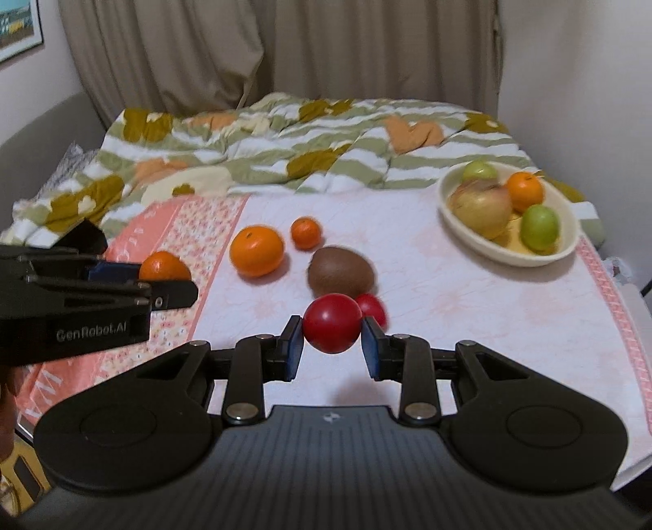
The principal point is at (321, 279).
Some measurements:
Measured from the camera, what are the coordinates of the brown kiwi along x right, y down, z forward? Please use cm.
(0.6, 1.7, 27.1)
